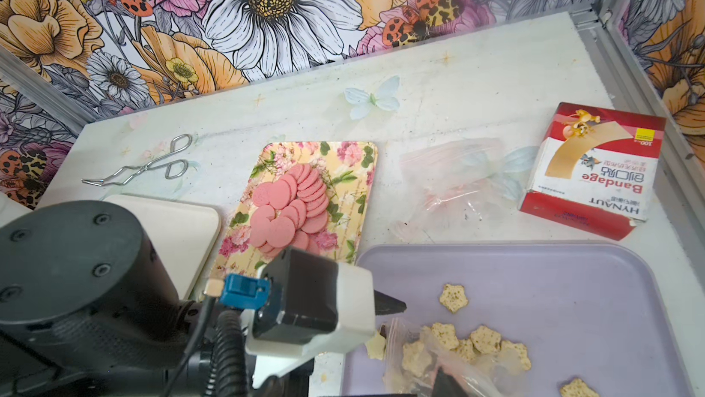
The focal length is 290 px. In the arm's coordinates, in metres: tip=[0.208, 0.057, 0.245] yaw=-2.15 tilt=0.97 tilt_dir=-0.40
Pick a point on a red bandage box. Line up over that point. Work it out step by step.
Red bandage box: at (599, 152)
Going straight down, the gripper lands at: (418, 386)
Error right in the image ≈ 0.222 m
Error up in the image ≈ 0.218 m
Image right, in the arm's axes = (cos(yaw), sin(yaw)) = (cos(-2.15), sin(-2.15)) = (-0.547, -0.837)
Image up, in the arm's axes = (-sin(yaw), cos(yaw)) = (0.837, -0.547)
Move = error right × image right + error up × image up = 0.222 × (-0.547, -0.837) + 0.218 × (0.837, -0.547) = (0.061, -0.305) m
Target = tip + move = (0.208, 0.057) + (0.061, -0.305) = (0.269, -0.248) m
Distance to move = √(0.061² + (-0.305)²) = 0.311 m
Lined up already (within 0.02 m)? 0.311 ≥ 0.02, so no
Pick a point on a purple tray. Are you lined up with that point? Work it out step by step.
Purple tray: at (570, 299)
Going straight down, the gripper lands at: (418, 386)
Error right in the image ≈ 0.163 m
Error up in the image ≈ 0.076 m
Image right, in the arm's axes = (cos(yaw), sin(yaw)) = (cos(-2.15), sin(-2.15)) = (-0.547, -0.837)
Image up, in the arm's axes = (-sin(yaw), cos(yaw)) = (0.837, -0.547)
Move = error right × image right + error up × image up = 0.163 × (-0.547, -0.837) + 0.076 × (0.837, -0.547) = (-0.026, -0.178) m
Target = tip + move = (0.208, 0.057) + (-0.026, -0.178) = (0.182, -0.121) m
Distance to move = √((-0.026)² + (-0.178)²) = 0.180 m
Lined up (within 0.02 m)? 0.180 ≥ 0.02, so no
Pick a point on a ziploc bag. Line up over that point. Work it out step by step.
Ziploc bag: at (491, 379)
Going straight down, the gripper lands at: (418, 386)
Error right in the image ≈ 0.071 m
Error up in the image ≈ 0.006 m
Image right, in the arm's axes = (cos(yaw), sin(yaw)) = (cos(-2.15), sin(-2.15)) = (-0.547, -0.837)
Image up, in the arm's axes = (-sin(yaw), cos(yaw)) = (0.837, -0.547)
Move = error right × image right + error up × image up = 0.071 × (-0.547, -0.837) + 0.006 × (0.837, -0.547) = (-0.034, -0.063) m
Target = tip + move = (0.208, 0.057) + (-0.034, -0.063) = (0.174, -0.006) m
Distance to move = √((-0.034)² + (-0.063)²) = 0.072 m
Lined up already (within 0.02 m)? 0.072 ≥ 0.02, so no
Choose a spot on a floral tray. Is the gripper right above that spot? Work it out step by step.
Floral tray: at (342, 161)
Going straight down, the gripper lands at: (418, 386)
Error right in the image ≈ -0.094 m
Error up in the image ≈ 0.292 m
Image right, in the arm's axes = (cos(yaw), sin(yaw)) = (cos(-2.15), sin(-2.15)) = (-0.547, -0.837)
Image up, in the arm's axes = (-sin(yaw), cos(yaw)) = (0.837, -0.547)
Move = error right × image right + error up × image up = -0.094 × (-0.547, -0.837) + 0.292 × (0.837, -0.547) = (0.296, -0.081) m
Target = tip + move = (0.208, 0.057) + (0.296, -0.081) = (0.504, -0.024) m
Distance to move = √(0.296² + (-0.081)²) = 0.307 m
Lined up (within 0.02 m)? 0.307 ≥ 0.02, so no
